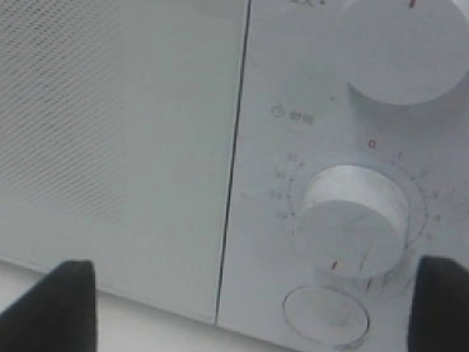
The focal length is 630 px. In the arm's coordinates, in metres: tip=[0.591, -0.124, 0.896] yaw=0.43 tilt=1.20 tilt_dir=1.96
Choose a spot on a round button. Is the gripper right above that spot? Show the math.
Round button: pixel (320, 313)
Going straight down, the gripper lands: below the image
Offset right in the image ≈ 0.045 m
Offset up in the image ≈ 0.079 m
Image right, in the arm's axes = (cos(yaw), sin(yaw)) = (cos(0.43), sin(0.43)) = (0.909, 0.417)
Image up, in the arm's axes = (-sin(yaw), cos(yaw)) = (-0.417, 0.909)
Move = offset right × image right + offset up × image up = 0.045 × (0.909, 0.417) + 0.079 × (-0.417, 0.909) = (0.008, 0.091) m
New position = tip + move = (0.591, -0.124) + (0.008, 0.091) = (0.599, -0.033) m
Distance to move = √(0.008² + 0.091²) = 0.091 m
Lined up (within 0.02 m)? 0.091 ≥ 0.02, so no
